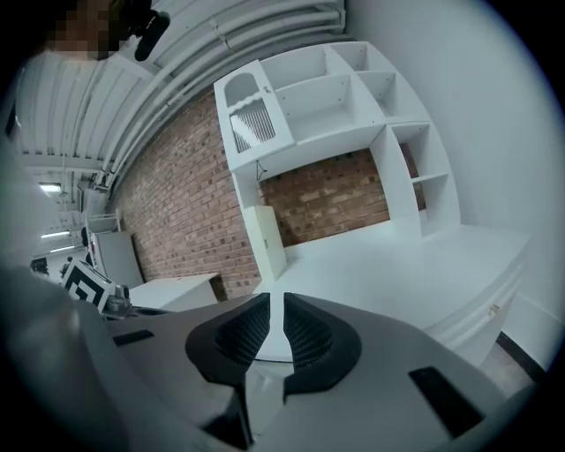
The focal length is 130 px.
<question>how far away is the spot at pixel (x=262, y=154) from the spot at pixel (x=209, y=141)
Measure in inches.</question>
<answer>Straight line: 29.4 inches.</answer>
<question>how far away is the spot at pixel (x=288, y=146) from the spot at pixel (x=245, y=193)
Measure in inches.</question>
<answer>Straight line: 11.3 inches.</answer>
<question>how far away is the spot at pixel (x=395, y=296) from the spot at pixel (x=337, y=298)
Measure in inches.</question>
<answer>Straight line: 5.6 inches.</answer>
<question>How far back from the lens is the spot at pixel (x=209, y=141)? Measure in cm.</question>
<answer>88.7 centimeters or so.</answer>
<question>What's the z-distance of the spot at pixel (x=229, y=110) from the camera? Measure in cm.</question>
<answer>Around 50.5 centimeters.</answer>
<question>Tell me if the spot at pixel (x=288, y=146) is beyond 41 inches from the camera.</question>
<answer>No</answer>
